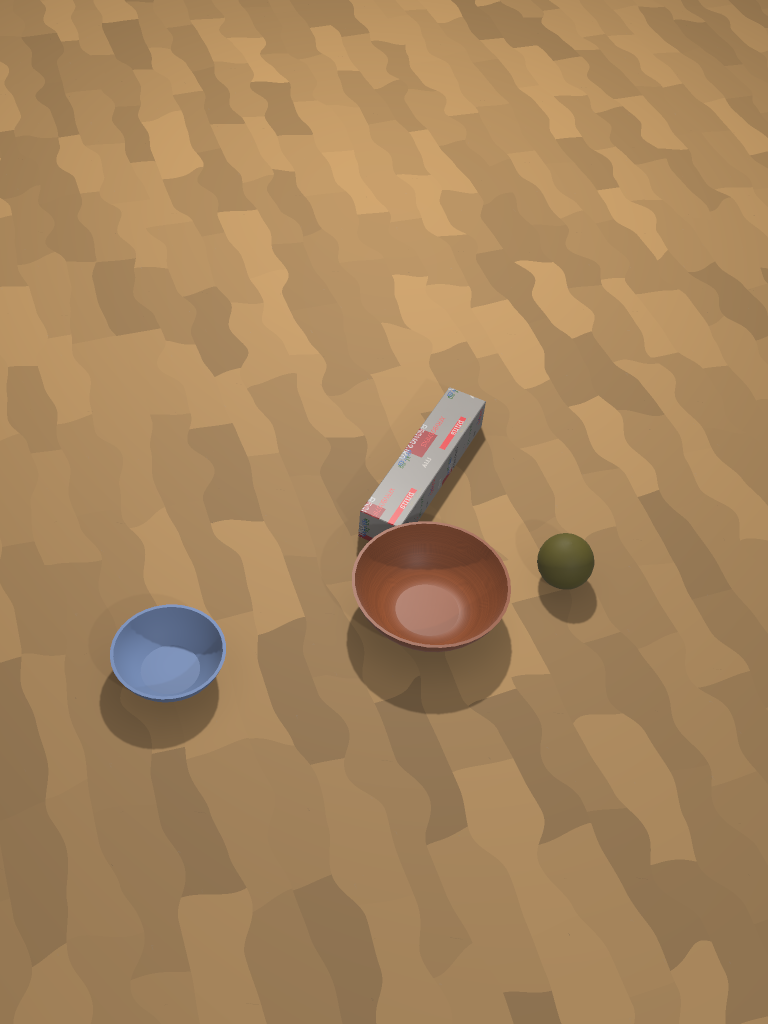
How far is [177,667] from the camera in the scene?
1147 millimetres

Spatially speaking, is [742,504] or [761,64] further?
[761,64]

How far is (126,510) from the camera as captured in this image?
4.183ft

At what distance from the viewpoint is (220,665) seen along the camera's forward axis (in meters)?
1.115

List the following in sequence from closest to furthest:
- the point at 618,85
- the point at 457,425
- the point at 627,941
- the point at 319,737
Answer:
1. the point at 627,941
2. the point at 319,737
3. the point at 457,425
4. the point at 618,85

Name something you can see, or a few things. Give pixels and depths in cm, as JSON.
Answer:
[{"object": "box", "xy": [423, 464], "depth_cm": 129.0}, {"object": "bowl", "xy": [431, 586], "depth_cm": 123.0}]

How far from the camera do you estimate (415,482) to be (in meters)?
1.273

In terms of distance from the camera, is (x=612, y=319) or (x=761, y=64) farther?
(x=761, y=64)

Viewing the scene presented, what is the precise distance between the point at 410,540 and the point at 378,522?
0.125ft

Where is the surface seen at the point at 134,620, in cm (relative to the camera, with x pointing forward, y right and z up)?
(114.4, -23.2, -10.1)

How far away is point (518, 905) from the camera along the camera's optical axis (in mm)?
1020

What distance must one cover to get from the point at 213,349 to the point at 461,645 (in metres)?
0.521

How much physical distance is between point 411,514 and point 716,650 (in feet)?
1.083

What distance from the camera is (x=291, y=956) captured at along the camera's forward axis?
97.9 cm

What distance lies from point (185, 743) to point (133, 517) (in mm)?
276

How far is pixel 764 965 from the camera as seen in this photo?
100.0cm

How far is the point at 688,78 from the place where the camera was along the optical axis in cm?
194.2

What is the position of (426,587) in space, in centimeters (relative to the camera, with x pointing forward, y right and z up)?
(122.9, 4.3, -7.5)
